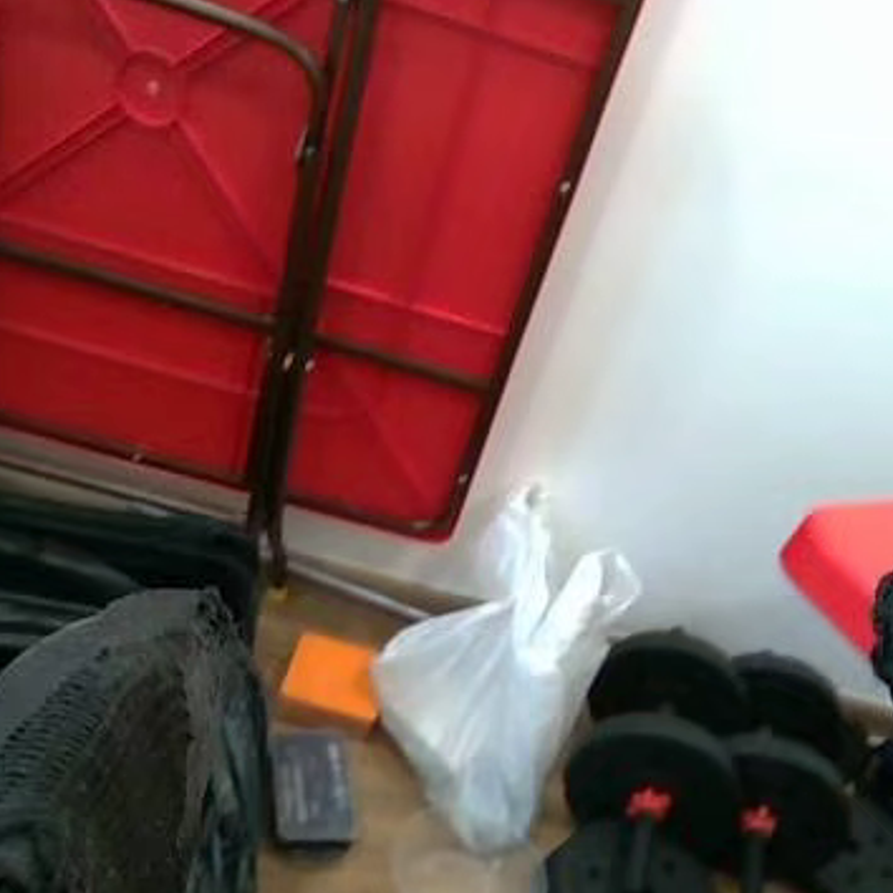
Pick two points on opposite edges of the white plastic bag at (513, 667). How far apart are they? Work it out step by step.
Physical span ≈ 34.2 cm
Edge pixels: (425, 780), (606, 550)
Span in pixels = √((606 − 425)² + (780 − 550)²) = 293 px
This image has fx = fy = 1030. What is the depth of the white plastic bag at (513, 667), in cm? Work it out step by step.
Depth = focal length × physical span / span in pixels = 1030 × 34.2 / 293 = 120.2 cm
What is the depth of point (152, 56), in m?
0.995
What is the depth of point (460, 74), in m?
0.990
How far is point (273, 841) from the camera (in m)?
1.123
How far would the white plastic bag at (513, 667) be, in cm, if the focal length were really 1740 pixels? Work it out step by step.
Depth = focal length × physical span / span in pixels = 1740 × 34.2 / 293 = 203.1 cm
